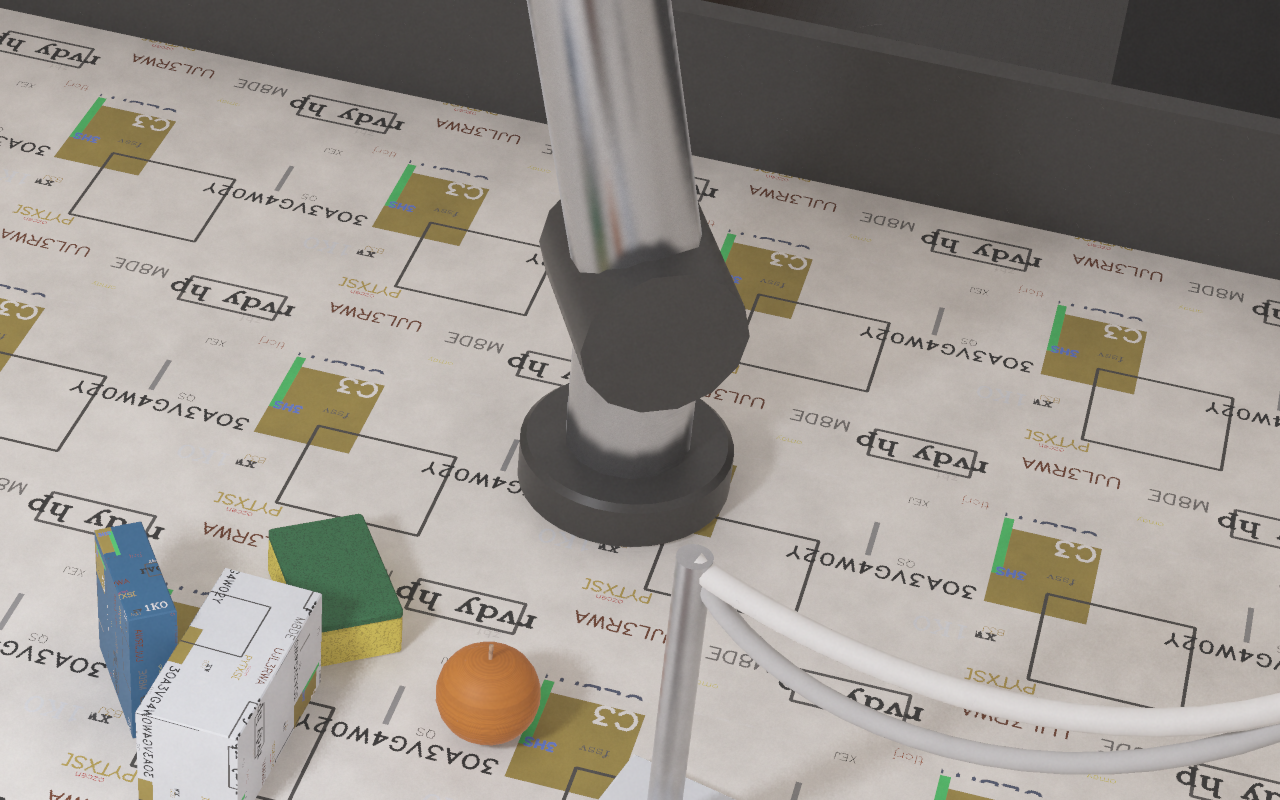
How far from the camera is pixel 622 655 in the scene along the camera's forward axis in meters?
1.771

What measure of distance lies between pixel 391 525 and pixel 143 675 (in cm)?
23.4

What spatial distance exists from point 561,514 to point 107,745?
32.2 centimetres

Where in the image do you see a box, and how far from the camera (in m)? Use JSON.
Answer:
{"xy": [132, 614], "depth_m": 1.633}

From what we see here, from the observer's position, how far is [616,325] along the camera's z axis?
174.0 centimetres

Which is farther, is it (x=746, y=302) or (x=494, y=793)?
(x=746, y=302)

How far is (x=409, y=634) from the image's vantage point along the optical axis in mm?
1771

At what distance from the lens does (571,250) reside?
1.767 m

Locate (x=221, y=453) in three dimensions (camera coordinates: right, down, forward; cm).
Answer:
(-26.3, 3.4, 188.4)

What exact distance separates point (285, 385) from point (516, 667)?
1.129ft

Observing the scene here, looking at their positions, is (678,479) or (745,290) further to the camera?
(745,290)

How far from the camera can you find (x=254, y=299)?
200.9cm

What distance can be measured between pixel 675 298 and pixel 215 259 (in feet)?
1.426

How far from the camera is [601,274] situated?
1.746 m

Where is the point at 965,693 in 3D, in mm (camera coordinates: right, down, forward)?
(159, 143, 1463)

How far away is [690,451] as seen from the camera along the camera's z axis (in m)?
1.868

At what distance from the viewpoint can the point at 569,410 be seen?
184.5 cm

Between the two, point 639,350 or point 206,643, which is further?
point 639,350
